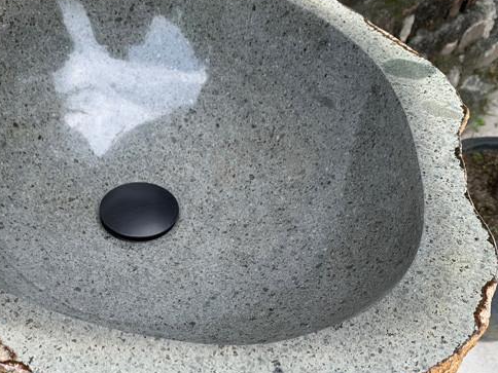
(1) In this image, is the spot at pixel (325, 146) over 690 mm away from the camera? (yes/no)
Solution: yes
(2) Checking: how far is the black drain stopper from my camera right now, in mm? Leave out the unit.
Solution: 962
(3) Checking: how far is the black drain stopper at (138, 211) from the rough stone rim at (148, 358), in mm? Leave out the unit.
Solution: 250
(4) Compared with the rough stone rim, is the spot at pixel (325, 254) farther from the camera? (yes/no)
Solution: yes
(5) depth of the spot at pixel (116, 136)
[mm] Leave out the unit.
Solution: 1030
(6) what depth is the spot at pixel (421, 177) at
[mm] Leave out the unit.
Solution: 831
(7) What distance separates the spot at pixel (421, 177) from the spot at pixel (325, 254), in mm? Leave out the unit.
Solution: 109
